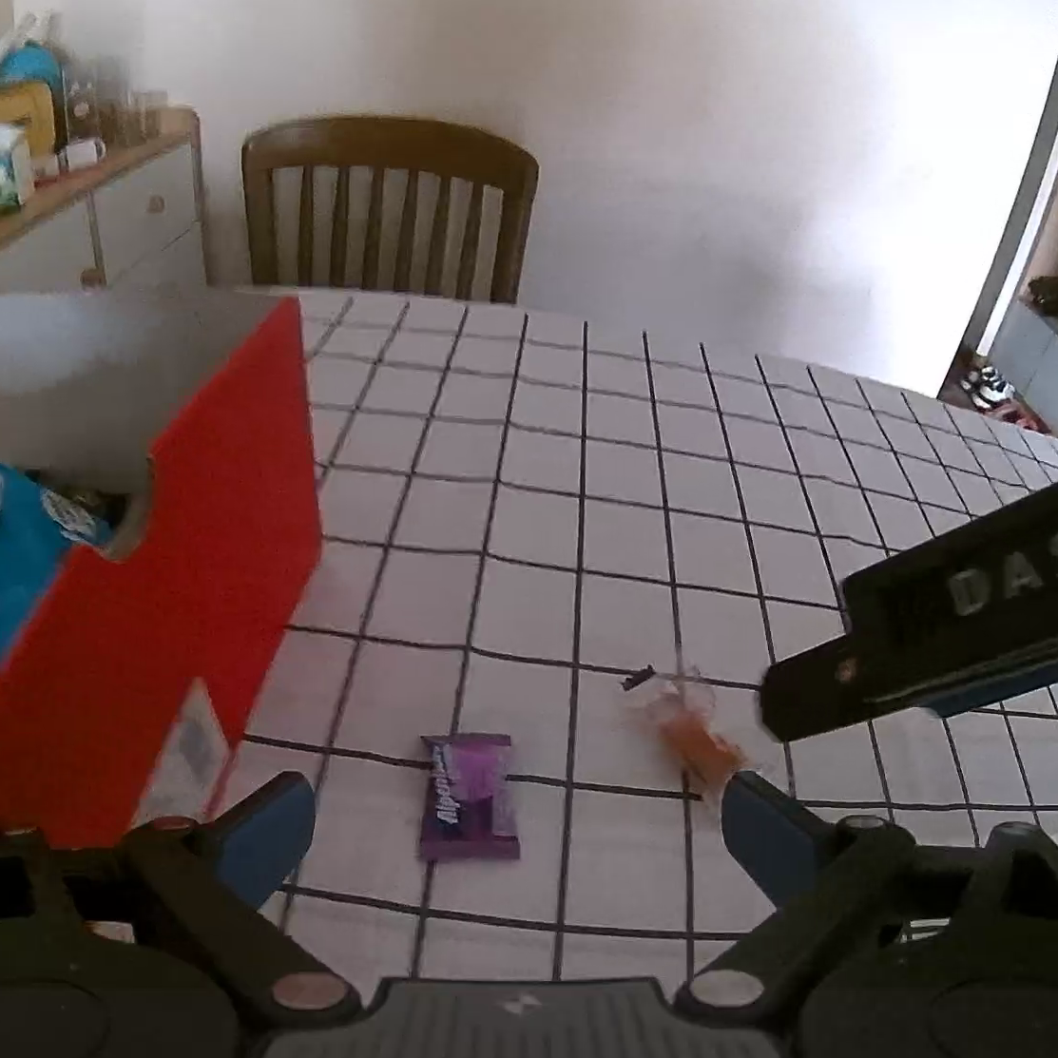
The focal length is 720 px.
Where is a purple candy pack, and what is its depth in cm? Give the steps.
Location: (468, 798)
Edges: (425, 799), (510, 795)
Size in the image = √((510 − 425)² + (799 − 795)²) = 85 px
Actual size ≈ 2.4 cm
Depth = focal length × actual size / size in the image = 720 × 2.4 / 85 = 20.3 cm
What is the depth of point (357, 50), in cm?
71.5
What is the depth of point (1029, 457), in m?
0.397
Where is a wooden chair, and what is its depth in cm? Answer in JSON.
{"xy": [390, 211], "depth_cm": 87.4}
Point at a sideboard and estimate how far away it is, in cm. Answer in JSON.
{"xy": [52, 216], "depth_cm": 53.2}
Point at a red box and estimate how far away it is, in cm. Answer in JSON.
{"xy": [147, 625], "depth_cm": 13.8}
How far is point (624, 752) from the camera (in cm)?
21.8
